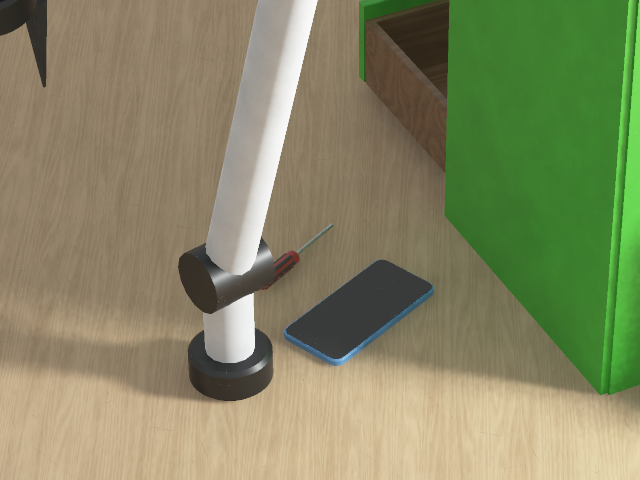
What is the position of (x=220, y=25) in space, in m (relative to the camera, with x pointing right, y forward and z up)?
(-0.109, 2.893, 0.235)

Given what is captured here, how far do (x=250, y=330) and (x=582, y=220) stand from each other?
0.32 m

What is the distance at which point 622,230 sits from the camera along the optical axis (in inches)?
90.15

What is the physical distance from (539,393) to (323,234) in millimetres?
302

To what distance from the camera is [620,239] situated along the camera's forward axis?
7.534 feet

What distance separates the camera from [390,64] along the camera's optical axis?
270.1cm

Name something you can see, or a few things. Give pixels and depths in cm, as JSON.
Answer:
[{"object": "screwdriver", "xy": [293, 257], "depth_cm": 255.0}]

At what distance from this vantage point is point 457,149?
2.54 metres

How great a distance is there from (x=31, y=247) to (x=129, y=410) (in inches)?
10.41

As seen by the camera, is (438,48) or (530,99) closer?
(530,99)

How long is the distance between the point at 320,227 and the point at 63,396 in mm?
342

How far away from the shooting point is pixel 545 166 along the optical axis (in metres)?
2.38

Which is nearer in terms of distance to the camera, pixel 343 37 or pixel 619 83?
pixel 619 83

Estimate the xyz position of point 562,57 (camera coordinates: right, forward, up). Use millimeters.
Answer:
(210, 2282, 158)

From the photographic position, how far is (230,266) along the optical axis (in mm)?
2317

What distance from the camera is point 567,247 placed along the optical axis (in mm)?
2381

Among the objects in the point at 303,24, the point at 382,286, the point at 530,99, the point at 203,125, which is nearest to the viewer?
the point at 303,24

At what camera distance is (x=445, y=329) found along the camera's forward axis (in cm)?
248.3
